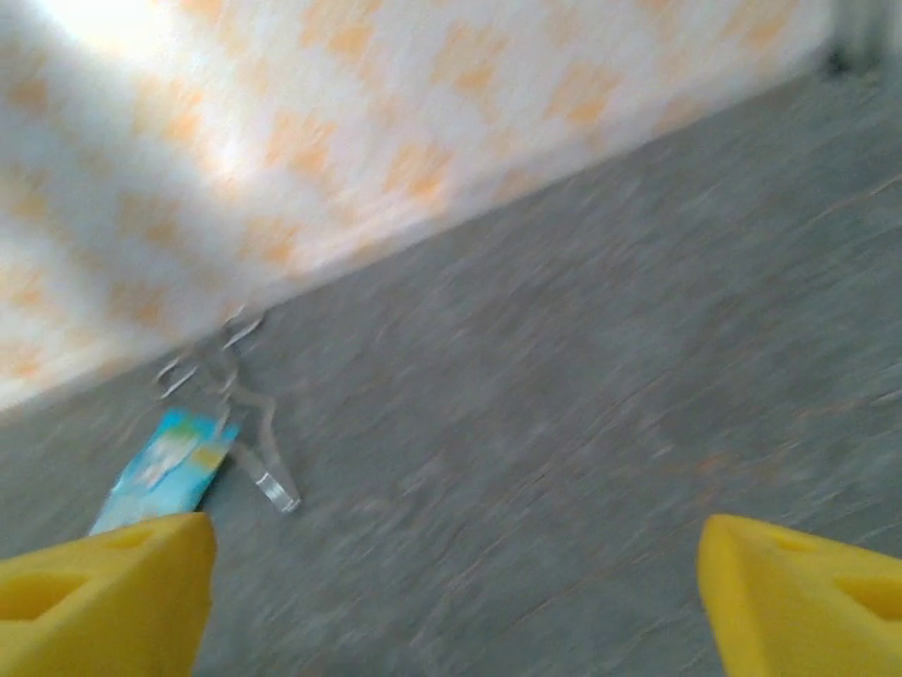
**how far from the light-blue packet are the gripper tips right now
I need it in mm. Tell me briefly.**
The light-blue packet lies roughly 330 millimeters from the fingertips.

